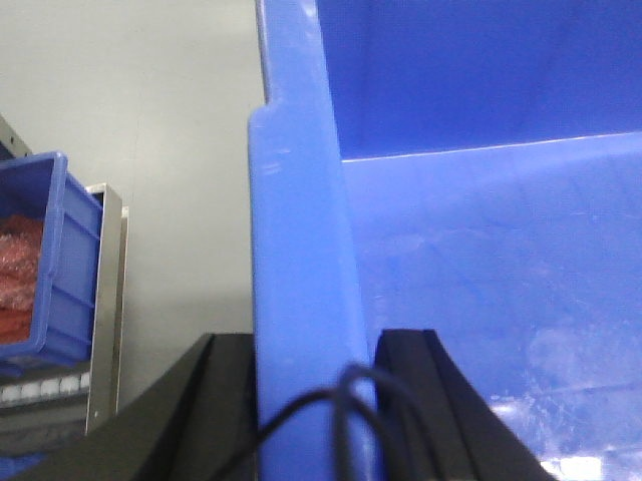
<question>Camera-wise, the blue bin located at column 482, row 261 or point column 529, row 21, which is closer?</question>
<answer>point column 529, row 21</answer>
